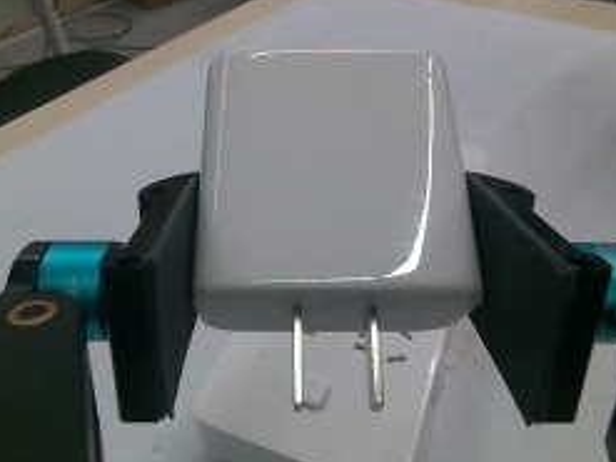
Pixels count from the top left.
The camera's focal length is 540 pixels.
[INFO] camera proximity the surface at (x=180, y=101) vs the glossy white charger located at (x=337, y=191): the glossy white charger located at (x=337, y=191)
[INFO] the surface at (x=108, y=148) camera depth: 0.408 m
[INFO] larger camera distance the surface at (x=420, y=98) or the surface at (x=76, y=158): the surface at (x=76, y=158)
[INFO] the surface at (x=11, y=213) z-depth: 0.356 m
